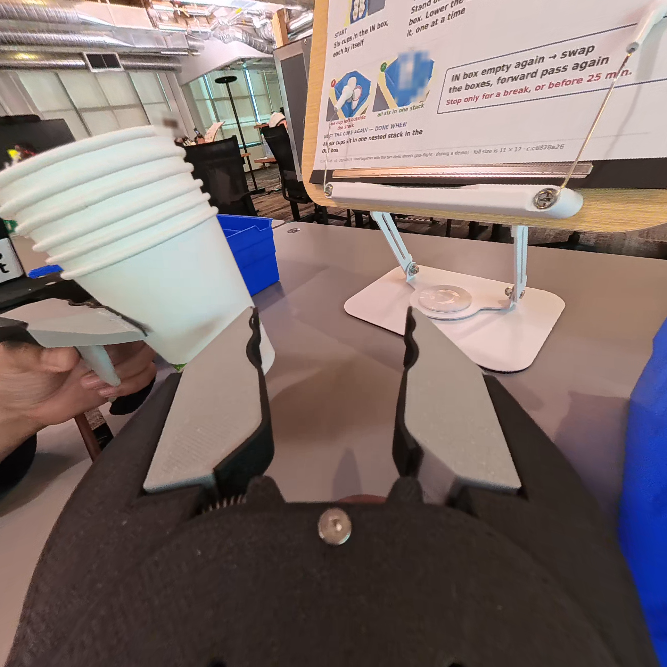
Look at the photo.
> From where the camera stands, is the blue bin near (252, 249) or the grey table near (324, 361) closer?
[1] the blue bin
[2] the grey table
2
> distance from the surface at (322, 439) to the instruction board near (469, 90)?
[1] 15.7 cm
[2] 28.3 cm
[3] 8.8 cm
2
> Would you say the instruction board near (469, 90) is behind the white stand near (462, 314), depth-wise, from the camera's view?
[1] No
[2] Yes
1
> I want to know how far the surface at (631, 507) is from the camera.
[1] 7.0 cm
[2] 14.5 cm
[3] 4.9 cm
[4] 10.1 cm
2
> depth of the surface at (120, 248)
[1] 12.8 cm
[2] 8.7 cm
1
